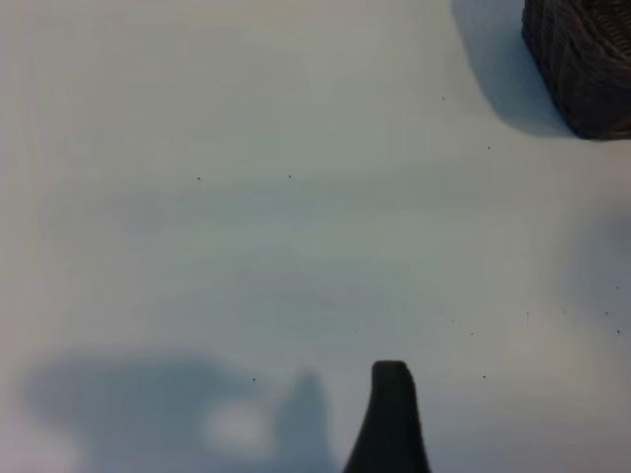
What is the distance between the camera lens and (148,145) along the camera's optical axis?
329mm

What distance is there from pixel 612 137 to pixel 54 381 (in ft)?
1.18

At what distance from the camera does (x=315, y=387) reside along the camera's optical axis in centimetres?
25.9

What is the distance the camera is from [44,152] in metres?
0.32

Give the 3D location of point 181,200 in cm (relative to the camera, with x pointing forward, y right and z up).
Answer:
(30.9, -8.5, 1.4)

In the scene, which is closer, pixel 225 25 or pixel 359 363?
pixel 359 363

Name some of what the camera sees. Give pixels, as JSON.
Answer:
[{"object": "basket", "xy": [582, 59]}]

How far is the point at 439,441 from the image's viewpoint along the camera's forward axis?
0.816 feet

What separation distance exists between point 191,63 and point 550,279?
0.28 m

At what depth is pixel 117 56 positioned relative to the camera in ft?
1.20

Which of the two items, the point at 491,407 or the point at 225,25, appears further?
the point at 225,25

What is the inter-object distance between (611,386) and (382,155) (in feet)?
0.59

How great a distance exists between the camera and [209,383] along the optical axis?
0.26 m

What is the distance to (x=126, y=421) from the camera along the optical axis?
25.0 centimetres

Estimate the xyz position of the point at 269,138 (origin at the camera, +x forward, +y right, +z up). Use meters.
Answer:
(0.333, -0.034, 0.056)

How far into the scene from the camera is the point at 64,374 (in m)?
0.26

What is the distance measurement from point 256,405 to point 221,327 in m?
0.04
